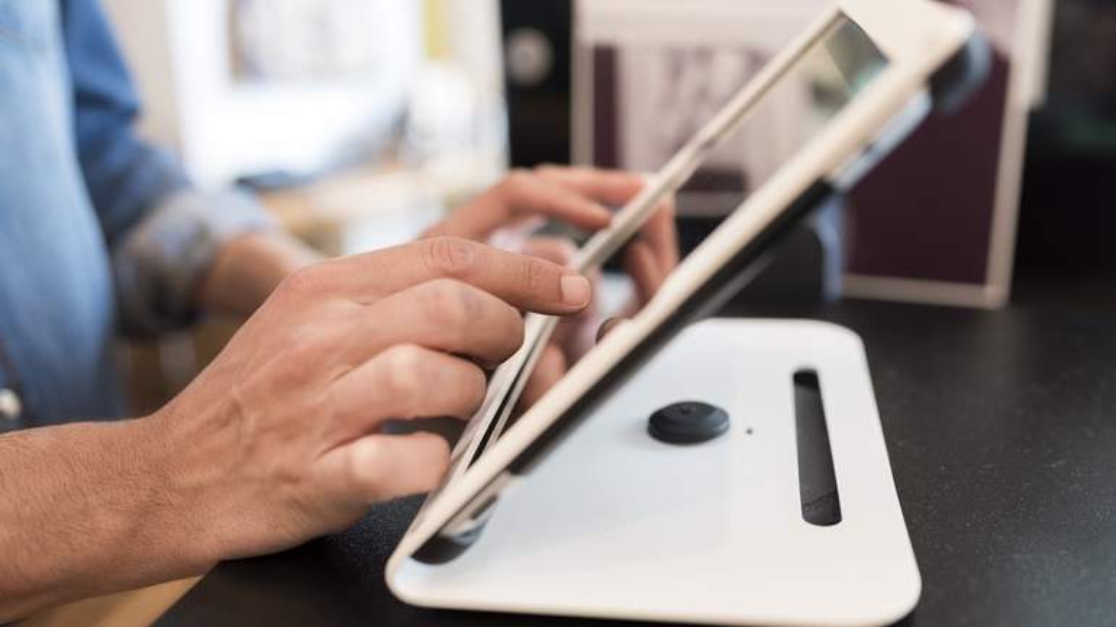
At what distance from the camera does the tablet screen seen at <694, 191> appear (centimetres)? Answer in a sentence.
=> Relative to the camera, the tablet screen seen at <694, 191> sits at a depth of 47.5 cm.
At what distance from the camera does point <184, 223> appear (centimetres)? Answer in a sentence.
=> Relative to the camera, point <184, 223> sits at a depth of 65.8 cm.
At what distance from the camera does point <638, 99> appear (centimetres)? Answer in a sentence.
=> Relative to the camera, point <638, 99> sits at a depth of 61.7 cm.
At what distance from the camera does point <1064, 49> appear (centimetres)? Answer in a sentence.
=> Relative to the camera, point <1064, 49> sits at a depth of 53.8 cm.
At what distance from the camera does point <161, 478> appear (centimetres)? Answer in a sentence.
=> Relative to the camera, point <161, 478> sits at a depth of 34.1 cm.
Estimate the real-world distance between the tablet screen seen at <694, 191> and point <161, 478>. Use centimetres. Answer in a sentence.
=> From the tablet screen seen at <694, 191> to point <161, 478> it is 22.2 cm.
